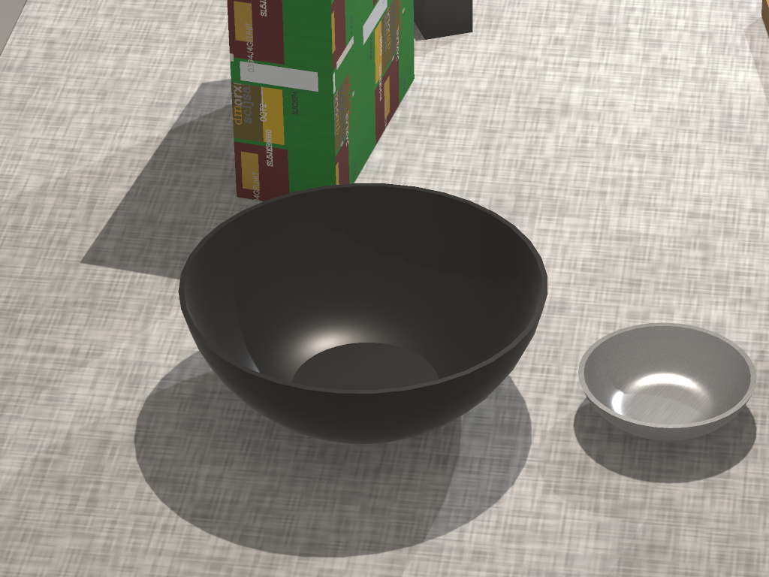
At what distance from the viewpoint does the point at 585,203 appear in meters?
1.889

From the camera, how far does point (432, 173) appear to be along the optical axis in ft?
6.292

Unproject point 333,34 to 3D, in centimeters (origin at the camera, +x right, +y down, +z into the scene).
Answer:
(-2.9, -14.3, 181.7)

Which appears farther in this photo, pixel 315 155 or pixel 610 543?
pixel 315 155

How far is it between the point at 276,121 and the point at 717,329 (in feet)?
0.931

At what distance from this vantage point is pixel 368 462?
66.50 inches

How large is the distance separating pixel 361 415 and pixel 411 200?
0.600 feet

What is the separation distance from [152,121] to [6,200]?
11.9cm

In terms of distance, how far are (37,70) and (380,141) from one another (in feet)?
0.763

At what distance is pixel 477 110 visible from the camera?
6.479ft

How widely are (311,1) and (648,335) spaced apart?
26.9 cm

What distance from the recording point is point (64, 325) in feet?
5.888

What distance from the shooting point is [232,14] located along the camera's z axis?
1827 millimetres

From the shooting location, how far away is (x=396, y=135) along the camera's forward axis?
1953 millimetres

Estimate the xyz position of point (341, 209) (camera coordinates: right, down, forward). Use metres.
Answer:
(-0.024, -0.044, 1.780)

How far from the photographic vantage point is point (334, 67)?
6.004 ft

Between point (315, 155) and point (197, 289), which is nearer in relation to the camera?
point (197, 289)

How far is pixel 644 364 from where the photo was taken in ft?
5.714

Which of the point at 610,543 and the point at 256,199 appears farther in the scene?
the point at 256,199

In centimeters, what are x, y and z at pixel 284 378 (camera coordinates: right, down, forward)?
(-5.4, 4.8, 174.2)

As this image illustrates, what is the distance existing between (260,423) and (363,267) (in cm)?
12.0
